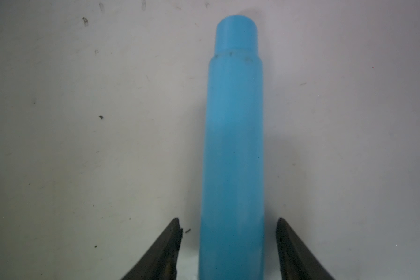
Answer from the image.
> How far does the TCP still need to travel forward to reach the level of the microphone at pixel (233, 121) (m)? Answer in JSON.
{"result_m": 0.010}
